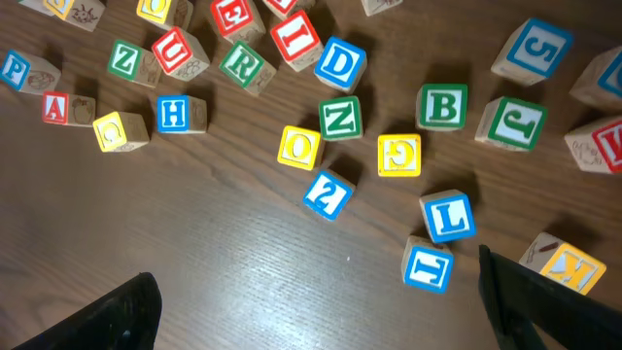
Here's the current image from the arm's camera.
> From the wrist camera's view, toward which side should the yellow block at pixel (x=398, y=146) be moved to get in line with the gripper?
Left
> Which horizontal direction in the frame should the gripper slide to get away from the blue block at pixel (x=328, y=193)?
Left
